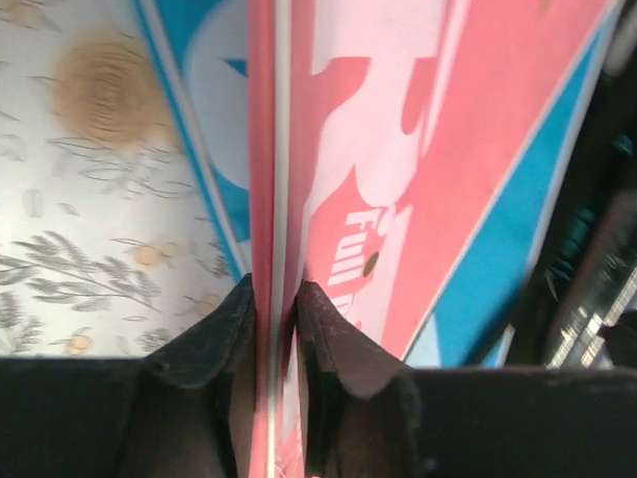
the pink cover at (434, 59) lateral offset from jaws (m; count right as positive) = 0.059
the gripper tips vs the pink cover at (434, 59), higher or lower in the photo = lower
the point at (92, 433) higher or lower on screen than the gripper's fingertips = lower
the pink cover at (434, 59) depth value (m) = 0.172
